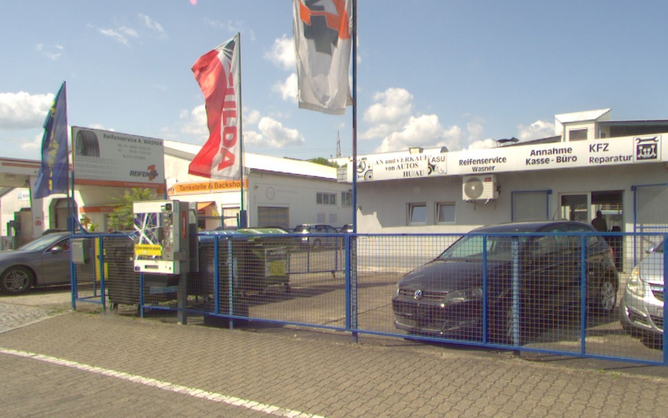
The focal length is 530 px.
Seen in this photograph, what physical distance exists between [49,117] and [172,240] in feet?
40.2

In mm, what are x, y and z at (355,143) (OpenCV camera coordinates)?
(262, -753, 6309)

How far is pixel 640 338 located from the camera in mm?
5987

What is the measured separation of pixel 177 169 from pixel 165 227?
90.1 ft

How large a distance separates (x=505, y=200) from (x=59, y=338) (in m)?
11.3

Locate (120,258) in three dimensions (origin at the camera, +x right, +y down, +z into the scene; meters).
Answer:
(-3.51, 0.80, 9.00)

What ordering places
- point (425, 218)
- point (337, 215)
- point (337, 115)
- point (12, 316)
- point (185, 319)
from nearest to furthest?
point (337, 115), point (185, 319), point (12, 316), point (425, 218), point (337, 215)

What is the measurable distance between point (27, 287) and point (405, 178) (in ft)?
32.8

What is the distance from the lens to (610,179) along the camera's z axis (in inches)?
510

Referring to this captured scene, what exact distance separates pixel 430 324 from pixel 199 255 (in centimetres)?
371

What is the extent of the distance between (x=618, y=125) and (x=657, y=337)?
2926 inches

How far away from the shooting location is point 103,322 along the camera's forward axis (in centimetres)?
830

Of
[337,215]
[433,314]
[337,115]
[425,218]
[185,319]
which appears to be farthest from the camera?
[337,215]

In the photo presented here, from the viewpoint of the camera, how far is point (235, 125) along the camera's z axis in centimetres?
1318

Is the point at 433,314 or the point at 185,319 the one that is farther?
the point at 185,319

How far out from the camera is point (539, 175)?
14.0 meters

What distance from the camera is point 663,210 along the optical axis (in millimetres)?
12209

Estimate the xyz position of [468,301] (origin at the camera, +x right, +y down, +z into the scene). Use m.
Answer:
(1.49, 0.99, 5.68)

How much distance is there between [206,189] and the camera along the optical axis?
32.6 metres

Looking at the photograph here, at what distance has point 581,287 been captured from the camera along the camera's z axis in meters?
4.66

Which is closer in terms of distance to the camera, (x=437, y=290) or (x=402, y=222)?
(x=437, y=290)

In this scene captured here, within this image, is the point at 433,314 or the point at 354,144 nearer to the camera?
the point at 433,314

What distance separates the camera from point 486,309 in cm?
526
